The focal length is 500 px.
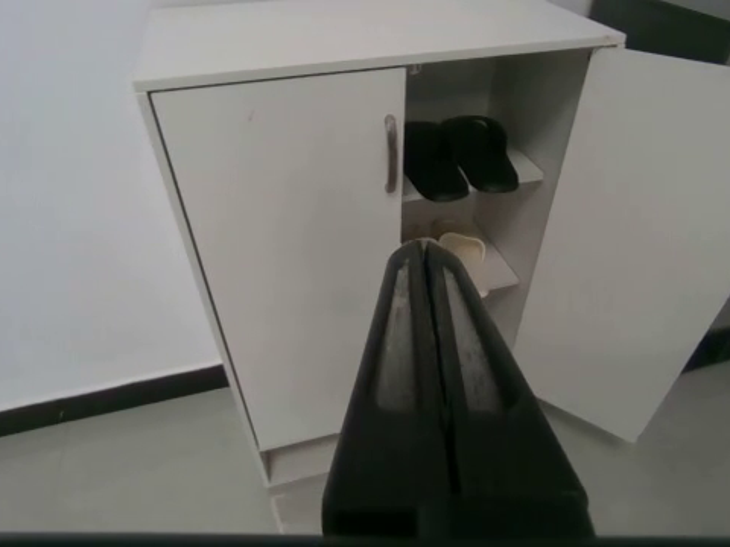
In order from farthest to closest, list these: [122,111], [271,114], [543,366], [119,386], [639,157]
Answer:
[119,386] > [543,366] > [122,111] > [639,157] > [271,114]

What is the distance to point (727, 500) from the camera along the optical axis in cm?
96.6

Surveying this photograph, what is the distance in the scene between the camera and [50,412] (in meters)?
1.07

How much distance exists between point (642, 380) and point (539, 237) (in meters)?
0.29

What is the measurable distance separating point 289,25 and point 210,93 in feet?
0.54

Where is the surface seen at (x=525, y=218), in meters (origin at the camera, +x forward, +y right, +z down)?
(0.820, 0.265, -0.092)

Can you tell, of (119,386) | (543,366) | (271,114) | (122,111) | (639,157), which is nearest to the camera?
(271,114)

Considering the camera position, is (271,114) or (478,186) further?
(478,186)

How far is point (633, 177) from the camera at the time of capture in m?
0.63

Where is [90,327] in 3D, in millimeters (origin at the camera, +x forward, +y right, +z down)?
(971, -526, 104)

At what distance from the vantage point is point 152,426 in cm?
108.4

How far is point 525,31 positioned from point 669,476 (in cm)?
93.6

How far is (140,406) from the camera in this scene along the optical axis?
112.0 centimetres

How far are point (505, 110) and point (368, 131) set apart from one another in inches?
15.38

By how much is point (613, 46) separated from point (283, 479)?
2.951 feet

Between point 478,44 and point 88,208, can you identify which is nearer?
point 478,44

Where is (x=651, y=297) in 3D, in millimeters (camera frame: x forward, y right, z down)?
(703, 413, 34)

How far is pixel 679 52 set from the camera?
67.5 centimetres

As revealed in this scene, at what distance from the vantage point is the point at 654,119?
1.884ft

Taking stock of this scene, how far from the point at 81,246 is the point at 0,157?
0.582 feet

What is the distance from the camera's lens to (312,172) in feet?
1.81

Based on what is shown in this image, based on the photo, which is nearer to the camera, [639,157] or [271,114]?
[271,114]

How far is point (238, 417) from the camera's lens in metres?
1.10
